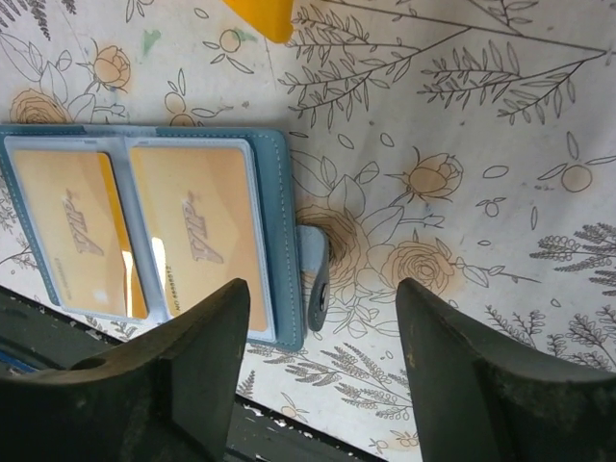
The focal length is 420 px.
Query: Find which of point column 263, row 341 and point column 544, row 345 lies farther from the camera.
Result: point column 263, row 341
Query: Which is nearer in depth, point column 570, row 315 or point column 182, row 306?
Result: point column 570, row 315
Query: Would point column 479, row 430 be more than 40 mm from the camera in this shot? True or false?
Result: true
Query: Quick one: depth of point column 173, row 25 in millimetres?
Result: about 162 mm
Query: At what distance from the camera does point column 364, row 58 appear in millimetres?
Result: about 143 mm
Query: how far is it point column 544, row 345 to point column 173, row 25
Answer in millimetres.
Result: about 192 mm
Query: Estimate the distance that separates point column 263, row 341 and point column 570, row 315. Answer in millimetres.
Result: about 131 mm
